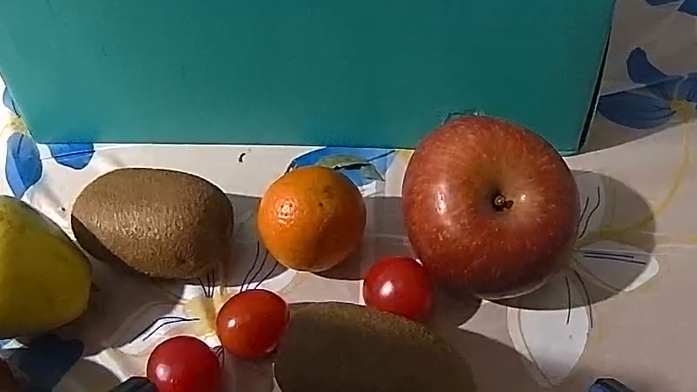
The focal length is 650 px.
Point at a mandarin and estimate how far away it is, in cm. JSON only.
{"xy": [312, 219], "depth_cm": 23.4}
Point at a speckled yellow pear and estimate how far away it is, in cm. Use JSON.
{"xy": [3, 264], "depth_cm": 20.9}
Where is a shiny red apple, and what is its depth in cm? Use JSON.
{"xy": [492, 206], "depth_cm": 22.1}
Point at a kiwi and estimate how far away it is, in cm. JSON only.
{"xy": [375, 376], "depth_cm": 20.1}
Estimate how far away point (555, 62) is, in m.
0.251
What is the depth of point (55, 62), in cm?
27.0
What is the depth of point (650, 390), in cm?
22.3
